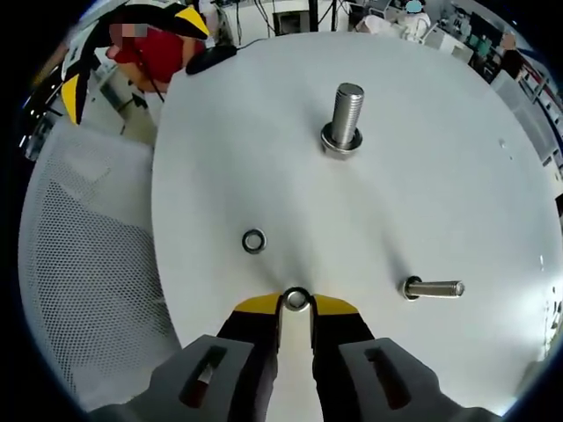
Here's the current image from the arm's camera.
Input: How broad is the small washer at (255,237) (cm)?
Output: 1.9
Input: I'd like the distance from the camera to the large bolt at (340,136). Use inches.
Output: 5.3
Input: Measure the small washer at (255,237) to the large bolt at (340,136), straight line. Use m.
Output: 0.104
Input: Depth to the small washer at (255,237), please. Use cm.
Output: 14.1
